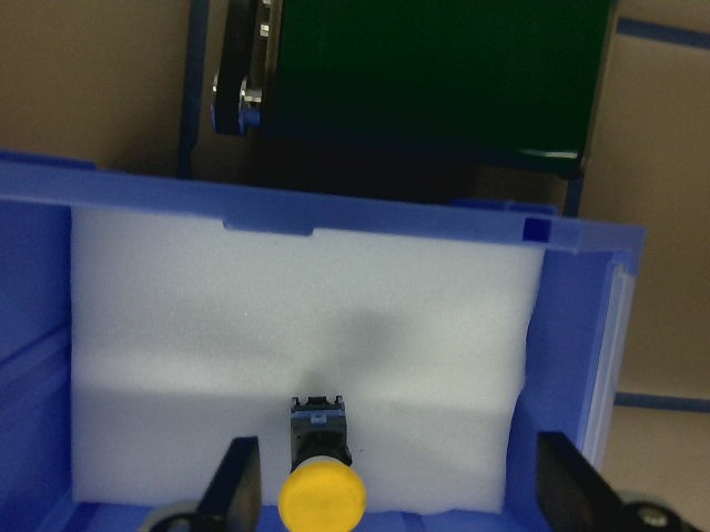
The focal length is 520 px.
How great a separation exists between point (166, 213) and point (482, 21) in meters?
0.166

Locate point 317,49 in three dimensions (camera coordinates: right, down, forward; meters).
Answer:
(-0.018, -0.097, 0.230)

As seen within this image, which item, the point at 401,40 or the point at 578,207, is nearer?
the point at 401,40

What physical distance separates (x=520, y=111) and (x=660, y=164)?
5.77 inches

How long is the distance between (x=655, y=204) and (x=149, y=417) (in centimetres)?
33.8

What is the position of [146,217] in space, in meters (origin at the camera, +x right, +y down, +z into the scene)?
(-0.113, -0.026, 0.276)

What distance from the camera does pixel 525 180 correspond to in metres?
0.322

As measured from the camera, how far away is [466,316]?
0.996ft

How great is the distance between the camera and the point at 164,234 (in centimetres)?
27.9

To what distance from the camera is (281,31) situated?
226 millimetres

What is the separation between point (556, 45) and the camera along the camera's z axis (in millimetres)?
240

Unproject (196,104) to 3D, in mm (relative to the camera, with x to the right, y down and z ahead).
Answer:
(-92, -92, 295)

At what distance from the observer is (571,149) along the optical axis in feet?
0.822

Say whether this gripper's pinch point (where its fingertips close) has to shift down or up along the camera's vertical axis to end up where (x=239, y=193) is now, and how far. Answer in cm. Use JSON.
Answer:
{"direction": "up", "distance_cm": 8.2}

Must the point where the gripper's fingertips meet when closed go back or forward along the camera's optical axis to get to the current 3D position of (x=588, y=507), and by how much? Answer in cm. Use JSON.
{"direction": "back", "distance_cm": 3.9}

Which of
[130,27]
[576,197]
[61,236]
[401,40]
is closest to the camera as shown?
[401,40]

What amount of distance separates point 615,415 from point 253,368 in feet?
0.813

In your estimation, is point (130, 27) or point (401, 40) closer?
point (401, 40)

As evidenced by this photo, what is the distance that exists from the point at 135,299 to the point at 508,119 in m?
0.215

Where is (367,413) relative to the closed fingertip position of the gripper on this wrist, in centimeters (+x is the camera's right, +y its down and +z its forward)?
(-0.6, 3.0, 14.7)

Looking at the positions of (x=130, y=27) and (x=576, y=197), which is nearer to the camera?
(x=130, y=27)

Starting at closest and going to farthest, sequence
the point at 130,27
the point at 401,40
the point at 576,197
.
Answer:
the point at 401,40, the point at 130,27, the point at 576,197

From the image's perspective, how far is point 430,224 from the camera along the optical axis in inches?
7.03

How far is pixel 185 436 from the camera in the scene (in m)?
0.297

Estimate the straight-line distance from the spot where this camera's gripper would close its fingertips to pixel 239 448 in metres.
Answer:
0.049

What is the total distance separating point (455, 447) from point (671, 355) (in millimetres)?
166

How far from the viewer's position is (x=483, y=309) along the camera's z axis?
304 millimetres
